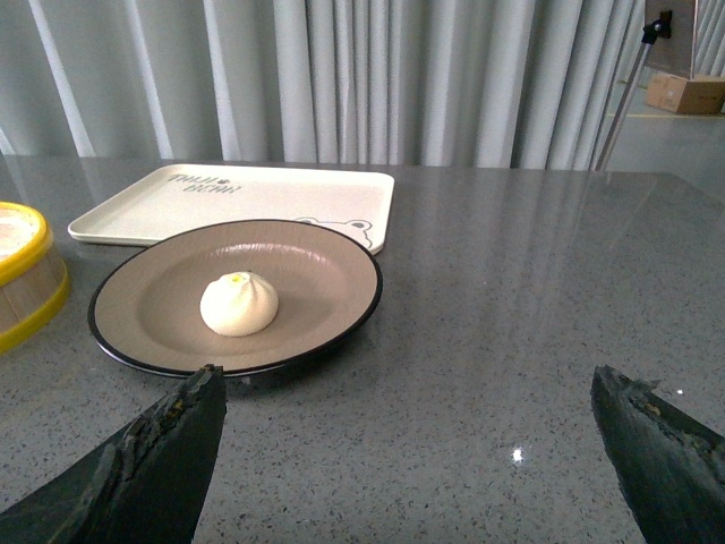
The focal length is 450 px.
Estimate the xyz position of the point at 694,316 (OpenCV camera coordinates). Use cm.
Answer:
(29.7, 3.5, 40.0)

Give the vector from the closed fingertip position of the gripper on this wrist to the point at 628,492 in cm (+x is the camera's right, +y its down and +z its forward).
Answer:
(4.5, 2.0, -1.2)

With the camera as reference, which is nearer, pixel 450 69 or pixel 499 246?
pixel 499 246

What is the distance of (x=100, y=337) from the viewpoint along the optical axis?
0.296 meters

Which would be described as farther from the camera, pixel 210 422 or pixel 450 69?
pixel 450 69

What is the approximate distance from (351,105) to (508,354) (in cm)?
52.5

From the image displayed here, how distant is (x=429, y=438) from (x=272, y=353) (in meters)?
0.116

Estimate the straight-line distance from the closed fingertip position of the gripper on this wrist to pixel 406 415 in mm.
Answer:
216

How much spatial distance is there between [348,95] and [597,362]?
556 mm

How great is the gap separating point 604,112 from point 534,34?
0.559 ft

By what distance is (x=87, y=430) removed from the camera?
0.959ft

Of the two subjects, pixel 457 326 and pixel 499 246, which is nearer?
pixel 457 326

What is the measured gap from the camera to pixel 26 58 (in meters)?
0.768

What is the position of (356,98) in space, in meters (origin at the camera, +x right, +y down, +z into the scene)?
(-0.011, -0.291, 0.730)

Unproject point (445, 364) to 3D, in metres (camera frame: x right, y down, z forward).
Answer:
(0.064, 0.067, 0.347)

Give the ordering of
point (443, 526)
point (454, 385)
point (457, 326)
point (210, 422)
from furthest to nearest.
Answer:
point (457, 326) → point (454, 385) → point (443, 526) → point (210, 422)

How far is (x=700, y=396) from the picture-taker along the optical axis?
12.54 inches

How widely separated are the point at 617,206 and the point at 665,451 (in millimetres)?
639

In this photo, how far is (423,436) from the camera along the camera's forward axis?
11.32 inches

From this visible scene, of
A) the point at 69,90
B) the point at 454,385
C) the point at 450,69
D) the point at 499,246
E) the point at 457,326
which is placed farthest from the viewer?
the point at 69,90

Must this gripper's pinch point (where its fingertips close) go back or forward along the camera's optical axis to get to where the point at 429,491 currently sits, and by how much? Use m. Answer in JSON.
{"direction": "forward", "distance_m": 0.155}

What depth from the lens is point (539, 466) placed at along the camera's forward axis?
0.269m

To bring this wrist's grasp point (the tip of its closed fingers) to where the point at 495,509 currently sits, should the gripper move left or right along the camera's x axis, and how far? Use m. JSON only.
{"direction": "right", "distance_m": 0.065}

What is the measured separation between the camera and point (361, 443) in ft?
0.928

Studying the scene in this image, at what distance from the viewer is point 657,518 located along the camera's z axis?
0.081 m

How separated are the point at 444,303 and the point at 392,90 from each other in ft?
1.454

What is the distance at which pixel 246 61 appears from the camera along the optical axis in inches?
28.20
